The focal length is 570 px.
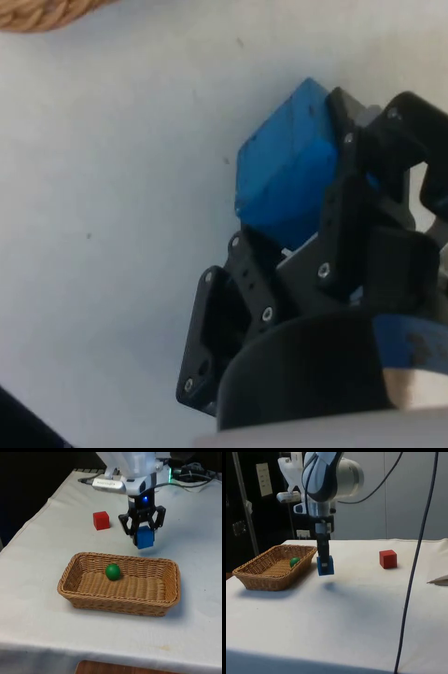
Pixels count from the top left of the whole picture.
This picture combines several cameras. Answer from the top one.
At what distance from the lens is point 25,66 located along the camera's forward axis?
29.6 centimetres

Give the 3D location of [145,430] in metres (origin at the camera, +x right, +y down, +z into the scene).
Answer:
(-0.074, 0.194, 0.535)

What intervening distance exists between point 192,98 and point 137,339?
21.8 cm

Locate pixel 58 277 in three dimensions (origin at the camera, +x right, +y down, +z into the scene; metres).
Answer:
(-0.116, 0.038, 0.403)

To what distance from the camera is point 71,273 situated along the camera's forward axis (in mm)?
399

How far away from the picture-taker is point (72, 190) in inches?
13.73

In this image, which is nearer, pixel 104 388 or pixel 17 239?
pixel 17 239

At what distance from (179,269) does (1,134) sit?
0.138 meters

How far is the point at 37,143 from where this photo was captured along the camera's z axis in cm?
32.8

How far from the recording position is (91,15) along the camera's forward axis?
10.81 inches

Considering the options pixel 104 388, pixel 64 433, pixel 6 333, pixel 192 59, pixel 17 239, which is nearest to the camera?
pixel 192 59

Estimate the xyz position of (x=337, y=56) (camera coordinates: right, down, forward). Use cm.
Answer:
(5.5, -8.1, 27.5)

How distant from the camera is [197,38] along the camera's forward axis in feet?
0.906

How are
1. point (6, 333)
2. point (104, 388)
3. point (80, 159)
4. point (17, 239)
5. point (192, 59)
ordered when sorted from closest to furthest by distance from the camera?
point (192, 59), point (80, 159), point (17, 239), point (6, 333), point (104, 388)

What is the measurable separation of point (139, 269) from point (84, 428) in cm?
23.5

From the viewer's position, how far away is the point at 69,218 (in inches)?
14.34

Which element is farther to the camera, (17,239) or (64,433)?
(64,433)

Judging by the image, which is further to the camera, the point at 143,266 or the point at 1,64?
the point at 143,266

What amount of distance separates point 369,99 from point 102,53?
0.136 m

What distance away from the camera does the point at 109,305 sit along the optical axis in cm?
41.9

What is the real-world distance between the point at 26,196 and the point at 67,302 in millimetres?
100

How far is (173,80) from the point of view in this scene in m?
0.292

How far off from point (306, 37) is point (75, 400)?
15.16 inches
